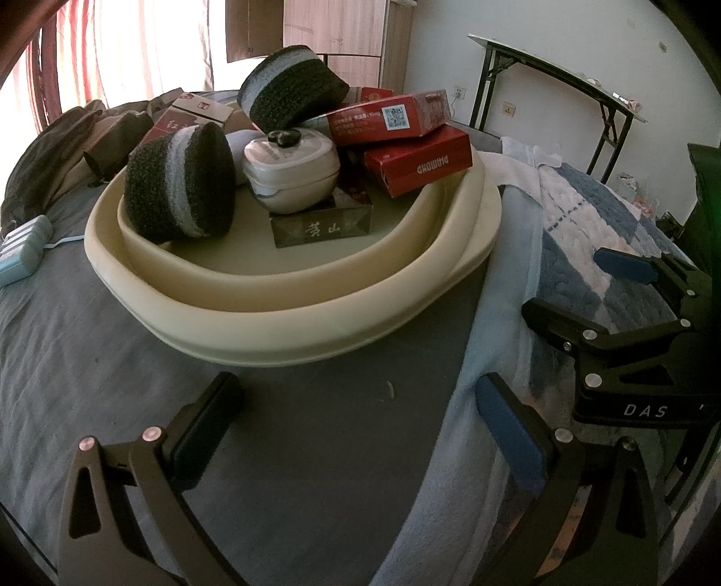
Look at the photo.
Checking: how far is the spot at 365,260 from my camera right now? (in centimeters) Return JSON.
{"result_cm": 10.8}
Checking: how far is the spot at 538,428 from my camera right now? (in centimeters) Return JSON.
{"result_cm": 6.3}
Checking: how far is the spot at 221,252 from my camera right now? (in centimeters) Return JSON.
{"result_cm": 13.0}
